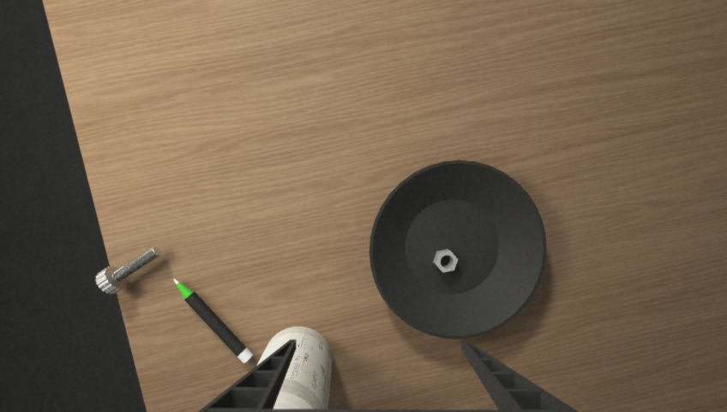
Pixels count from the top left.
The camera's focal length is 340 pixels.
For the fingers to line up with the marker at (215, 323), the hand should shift 14 centimeters left.
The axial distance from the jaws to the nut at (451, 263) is 18 centimeters.
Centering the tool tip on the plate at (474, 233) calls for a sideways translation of 11 centimeters right.
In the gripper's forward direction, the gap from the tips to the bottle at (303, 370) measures 11 centimeters.
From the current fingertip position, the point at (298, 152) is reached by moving 7 centimeters left, 11 centimeters up and 18 centimeters forward.
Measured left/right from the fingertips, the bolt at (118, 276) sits 23 centimeters left.
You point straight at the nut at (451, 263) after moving 8 centimeters right and 0 centimeters up.
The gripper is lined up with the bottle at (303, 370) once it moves 5 centimeters left and 7 centimeters down.
